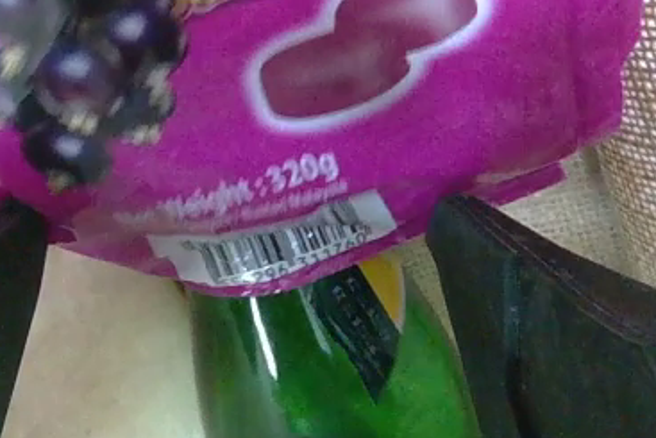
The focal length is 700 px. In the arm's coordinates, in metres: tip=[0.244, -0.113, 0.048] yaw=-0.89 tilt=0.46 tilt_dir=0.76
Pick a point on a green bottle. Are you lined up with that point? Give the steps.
Green bottle: pixel (354, 404)
Spot straight below the gripper: (238, 214)
Gap right in the picture ≈ 0.025 m
Gap up in the picture ≈ -0.042 m
Picture right, in the arm's axes = (cos(yaw), sin(yaw)) = (cos(-0.89), sin(-0.89)) = (0.629, -0.777)
Picture up, in the arm's axes = (-sin(yaw), cos(yaw)) = (0.777, 0.629)
Move = gap right × picture right + gap up × picture up = 0.025 × (0.629, -0.777) + (-0.042) × (0.777, 0.629) = (-0.017, -0.046) m
Target = tip + move = (0.244, -0.113) + (-0.017, -0.046) = (0.227, -0.159) m
Distance to move = √((-0.017)² + (-0.046)²) = 0.049 m
Lined up (within 0.02 m)? 0.049 ≥ 0.02, so no
